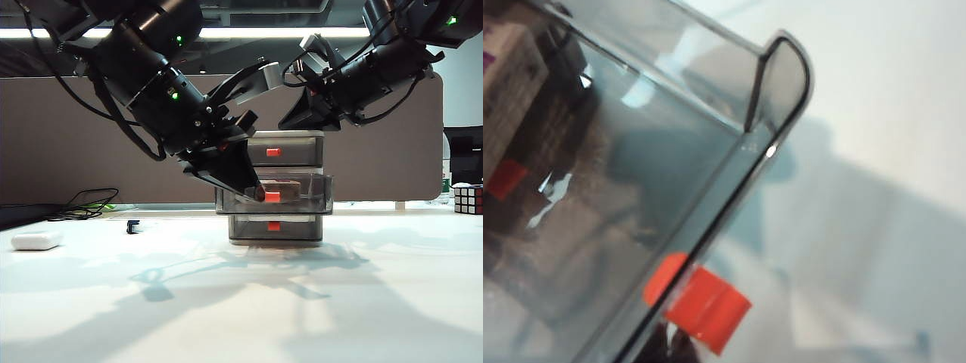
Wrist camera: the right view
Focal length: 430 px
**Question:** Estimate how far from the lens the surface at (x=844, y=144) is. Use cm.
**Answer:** Approximately 20.8cm.

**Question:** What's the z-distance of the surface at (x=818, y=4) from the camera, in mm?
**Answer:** Approximately 237mm.

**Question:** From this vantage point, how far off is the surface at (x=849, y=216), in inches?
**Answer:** Approximately 7.7in.

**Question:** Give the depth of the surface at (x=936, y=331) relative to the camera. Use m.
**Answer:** Approximately 0.180m.

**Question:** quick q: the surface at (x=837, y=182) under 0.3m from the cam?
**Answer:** Yep.

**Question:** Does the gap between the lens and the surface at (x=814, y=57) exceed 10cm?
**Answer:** Yep.

